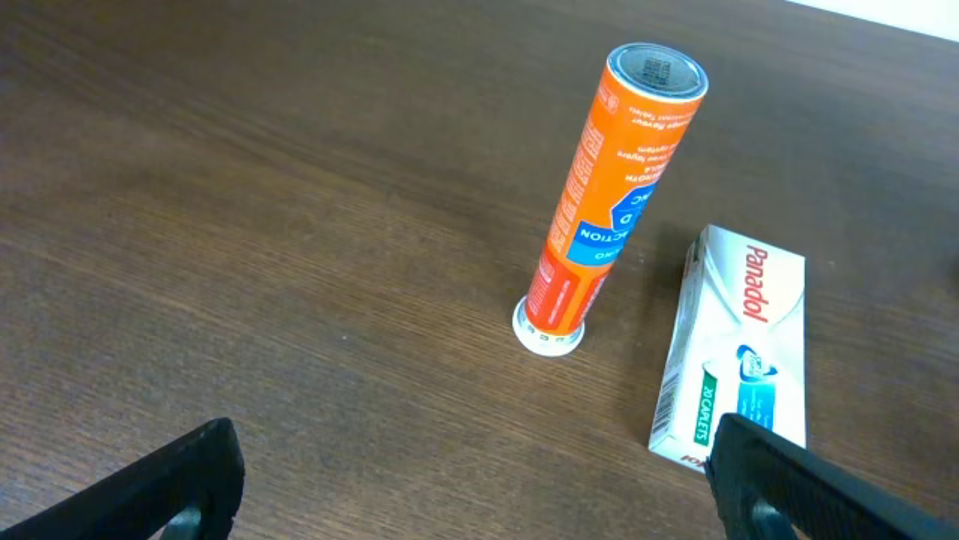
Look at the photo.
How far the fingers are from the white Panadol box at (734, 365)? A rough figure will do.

about 16 cm

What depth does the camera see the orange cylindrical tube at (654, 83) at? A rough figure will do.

about 13 cm

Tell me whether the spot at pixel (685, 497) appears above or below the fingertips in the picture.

below

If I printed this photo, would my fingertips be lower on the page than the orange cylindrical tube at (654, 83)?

yes

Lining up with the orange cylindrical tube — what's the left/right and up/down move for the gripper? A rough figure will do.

5 cm right / 6 cm up

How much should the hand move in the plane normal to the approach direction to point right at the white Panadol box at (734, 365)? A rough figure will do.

11 cm right / 5 cm down

